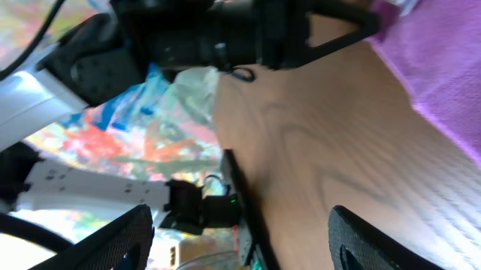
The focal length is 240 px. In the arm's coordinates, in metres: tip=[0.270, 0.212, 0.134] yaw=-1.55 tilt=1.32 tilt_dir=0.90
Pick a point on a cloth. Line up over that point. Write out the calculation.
Cloth: at (443, 67)
Where the gripper would land: right of the image
Offset right in the image ~ -0.004 m
Offset up in the image ~ 0.096 m
Image right, in the arm's axes = (cos(yaw), sin(yaw)) = (cos(-1.55), sin(-1.55)) = (0.021, -1.000)
Image up, in the arm's axes = (-sin(yaw), cos(yaw)) = (1.000, 0.021)
Move = offset right * image right + offset up * image up = -0.004 * (0.021, -1.000) + 0.096 * (1.000, 0.021) = (0.096, 0.006) m
Target = tip + move = (0.270, 0.212) + (0.096, 0.006) = (0.366, 0.218) m
Distance to move = sqrt(0.096**2 + 0.006**2) = 0.096 m
Lined up before moving (within 0.02 m)? 0.096 >= 0.02, so no
